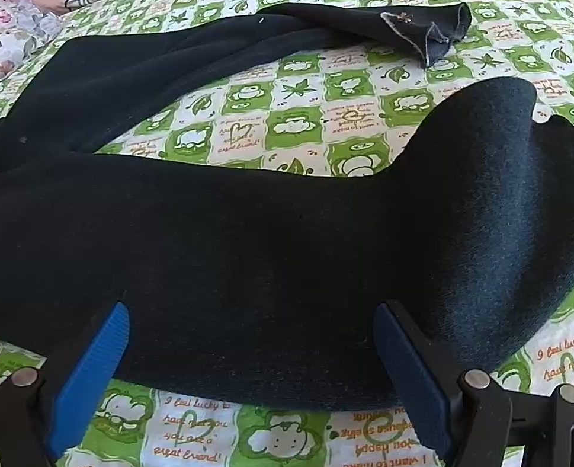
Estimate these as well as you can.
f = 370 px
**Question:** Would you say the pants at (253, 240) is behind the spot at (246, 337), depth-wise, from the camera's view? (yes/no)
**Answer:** Yes.

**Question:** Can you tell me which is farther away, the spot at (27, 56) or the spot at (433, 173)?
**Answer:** The spot at (27, 56).

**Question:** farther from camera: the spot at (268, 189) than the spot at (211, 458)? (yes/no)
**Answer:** Yes.

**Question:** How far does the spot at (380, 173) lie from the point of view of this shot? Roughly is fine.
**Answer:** Roughly 188 millimetres.

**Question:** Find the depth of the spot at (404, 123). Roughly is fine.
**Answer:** Roughly 219 millimetres.

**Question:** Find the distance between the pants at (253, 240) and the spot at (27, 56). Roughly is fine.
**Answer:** Roughly 590 millimetres.

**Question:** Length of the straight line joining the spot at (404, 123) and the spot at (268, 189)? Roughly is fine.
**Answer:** Roughly 101 millimetres.

